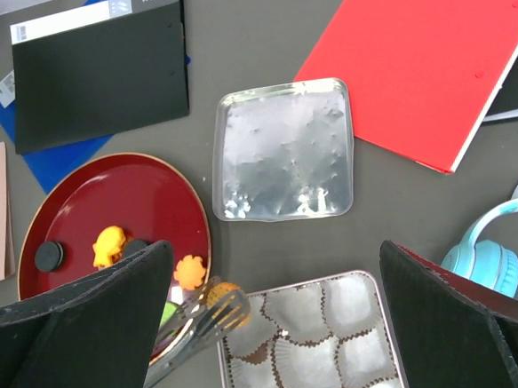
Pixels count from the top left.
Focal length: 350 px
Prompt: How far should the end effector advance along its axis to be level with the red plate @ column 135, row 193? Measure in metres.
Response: Close to 0.255 m.

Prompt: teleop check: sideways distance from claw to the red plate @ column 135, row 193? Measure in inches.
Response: From here, 8.4 in left.

